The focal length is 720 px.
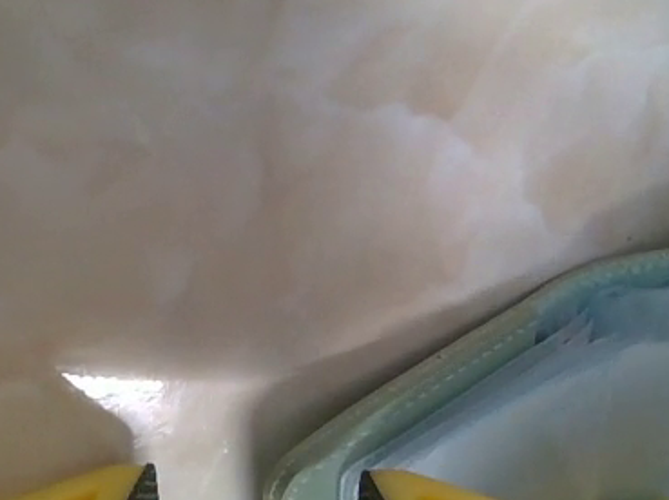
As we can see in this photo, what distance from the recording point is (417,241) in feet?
0.355

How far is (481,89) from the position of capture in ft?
0.336

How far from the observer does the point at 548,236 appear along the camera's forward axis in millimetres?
129

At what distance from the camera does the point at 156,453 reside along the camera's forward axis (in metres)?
0.094

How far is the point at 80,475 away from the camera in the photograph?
0.087 m

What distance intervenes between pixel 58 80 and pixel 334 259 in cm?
4.6

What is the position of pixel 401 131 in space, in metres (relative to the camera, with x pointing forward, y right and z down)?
(0.096, 0.009, -0.016)

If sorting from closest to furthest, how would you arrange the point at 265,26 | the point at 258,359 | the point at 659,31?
1. the point at 265,26
2. the point at 258,359
3. the point at 659,31

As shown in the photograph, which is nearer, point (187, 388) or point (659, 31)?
point (187, 388)

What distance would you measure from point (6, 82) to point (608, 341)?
0.113 m

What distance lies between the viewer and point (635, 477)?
0.498 feet

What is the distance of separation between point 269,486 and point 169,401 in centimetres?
2.7

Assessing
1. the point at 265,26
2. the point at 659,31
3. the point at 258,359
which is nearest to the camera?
the point at 265,26

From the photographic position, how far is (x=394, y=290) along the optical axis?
11.0cm

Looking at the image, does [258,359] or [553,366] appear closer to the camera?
[258,359]

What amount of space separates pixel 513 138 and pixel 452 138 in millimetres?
14

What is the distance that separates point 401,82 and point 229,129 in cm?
2.5

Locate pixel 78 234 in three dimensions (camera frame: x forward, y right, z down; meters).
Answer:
(0.073, -0.027, -0.002)

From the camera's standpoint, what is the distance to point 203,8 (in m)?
0.072

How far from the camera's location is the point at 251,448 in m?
0.105

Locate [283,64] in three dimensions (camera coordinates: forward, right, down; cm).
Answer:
(8.0, -0.6, -2.1)
